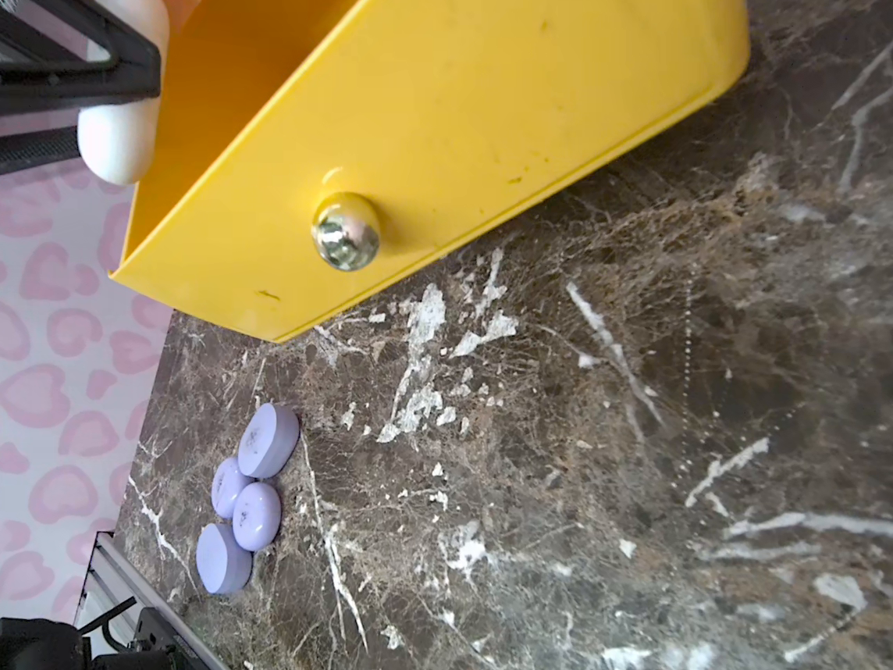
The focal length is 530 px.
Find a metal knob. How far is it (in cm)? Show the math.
Pixel: (346, 222)
Edge pixels: (311, 232), (378, 232)
Size in pixels = 378 − 311 = 67 px
Real size ≈ 2.1 cm
Depth = focal length × real size / size in pixels = 530 × 2.1 / 67 = 16.6 cm
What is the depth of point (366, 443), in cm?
36.0
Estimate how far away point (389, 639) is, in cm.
31.0
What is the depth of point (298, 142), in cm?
15.3
